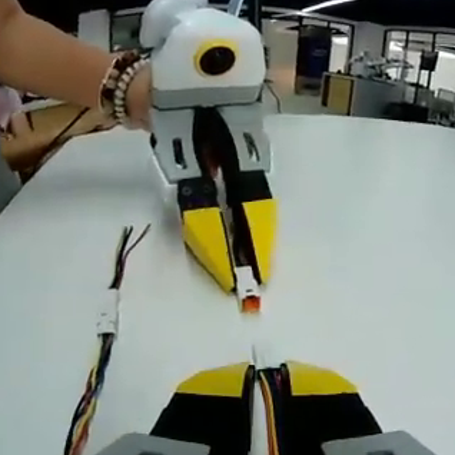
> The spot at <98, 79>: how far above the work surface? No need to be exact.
114 mm
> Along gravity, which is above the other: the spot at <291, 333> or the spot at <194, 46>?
the spot at <194, 46>
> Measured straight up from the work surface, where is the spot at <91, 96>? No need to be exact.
98 mm
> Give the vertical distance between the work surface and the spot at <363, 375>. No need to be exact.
0 mm
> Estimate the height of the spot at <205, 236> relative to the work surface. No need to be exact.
29 mm
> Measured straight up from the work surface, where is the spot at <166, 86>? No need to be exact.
105 mm
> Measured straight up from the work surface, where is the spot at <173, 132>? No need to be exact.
73 mm
